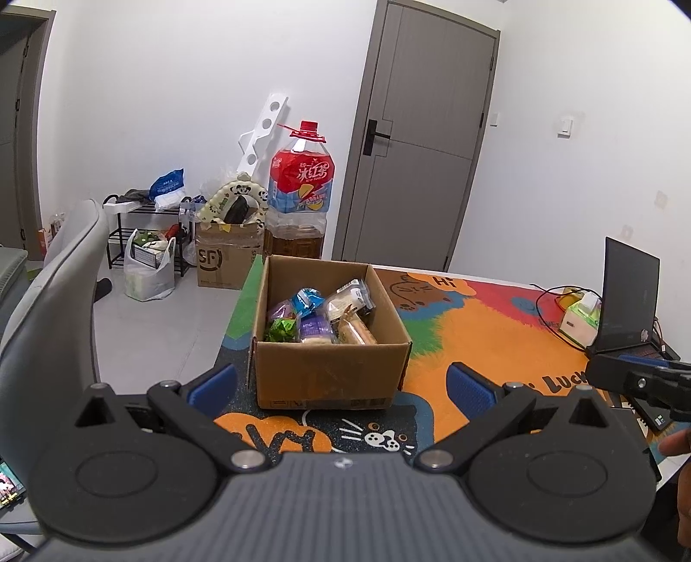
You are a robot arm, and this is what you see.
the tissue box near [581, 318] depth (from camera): 53.9cm
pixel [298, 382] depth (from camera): 30.4cm
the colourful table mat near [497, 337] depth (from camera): 53.6cm
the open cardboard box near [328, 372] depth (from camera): 30.3cm
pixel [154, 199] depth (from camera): 170.6cm
